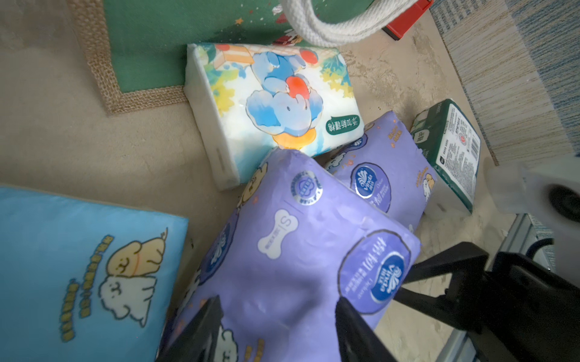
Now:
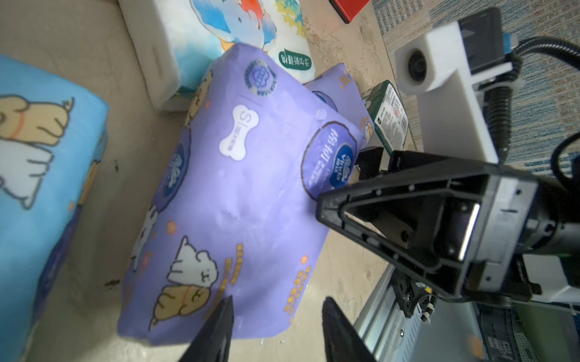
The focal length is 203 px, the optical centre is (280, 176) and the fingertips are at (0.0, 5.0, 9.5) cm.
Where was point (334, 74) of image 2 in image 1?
[382, 132]
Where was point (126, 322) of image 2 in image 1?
out of view
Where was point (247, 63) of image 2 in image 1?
[296, 173]
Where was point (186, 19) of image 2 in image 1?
[243, 127]
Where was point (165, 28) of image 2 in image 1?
[227, 140]
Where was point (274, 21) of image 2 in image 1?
[320, 93]
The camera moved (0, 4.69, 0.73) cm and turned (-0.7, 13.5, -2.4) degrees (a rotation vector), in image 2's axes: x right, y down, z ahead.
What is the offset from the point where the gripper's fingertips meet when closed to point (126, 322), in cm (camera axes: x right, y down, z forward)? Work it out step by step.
Same point in image 1: out of view, so can't triangulate
Estimated depth ~ 8.4 cm
Right of the camera ~ -6.4 cm
Down from the camera ~ 5.7 cm
Offset = (right, down, depth) - fingertips = (-6.4, 5.7, 8.4) - (0.0, 5.0, 9.5) = (-6.4, 0.7, -1.1) cm
Between the fingers? no
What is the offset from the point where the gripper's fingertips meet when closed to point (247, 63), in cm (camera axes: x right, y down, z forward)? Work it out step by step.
Same point in image 1: (296, 173)
Lens distortion: small
Without the rotation = (296, 173) rotated by (0.7, -13.5, 2.4) degrees = (248, 170)
Parallax in y = 170 - 63 = 107 px
Pixels from centre = 170 - 176 = -6 px
Depth = (focal length * move down - pixels from centre * move ahead) / parallax = (203 * 4.69 - (-6) * 0.73) / 107 = (952.07 - (-4.38)) / 107 = 956.45 / 107 = 8.9 cm
Right of the camera ~ -1.4 cm
Down from the camera ~ -4.6 cm
Offset = (right, down, depth) - fingertips = (-1.4, -4.6, 8.9) - (0.0, 5.0, 9.5) = (-1.4, -9.6, -0.6) cm
Between the fingers? no
